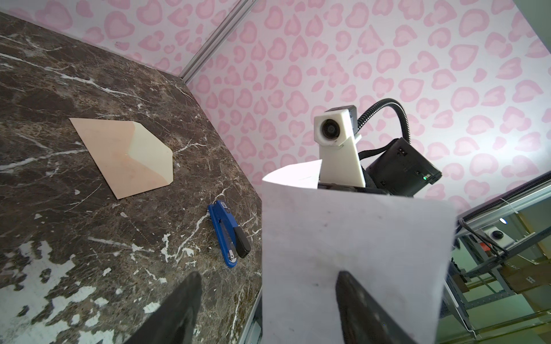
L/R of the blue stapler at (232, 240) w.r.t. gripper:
left
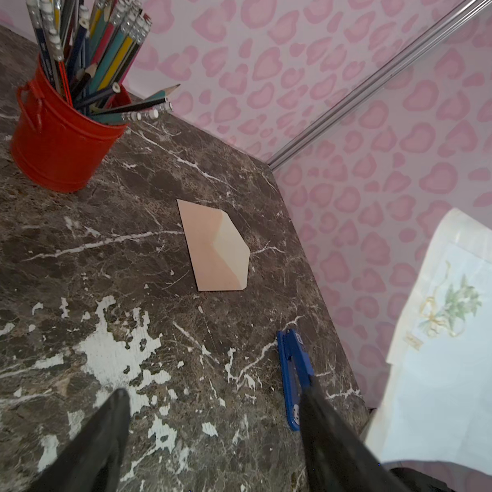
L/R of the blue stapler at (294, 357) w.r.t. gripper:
right
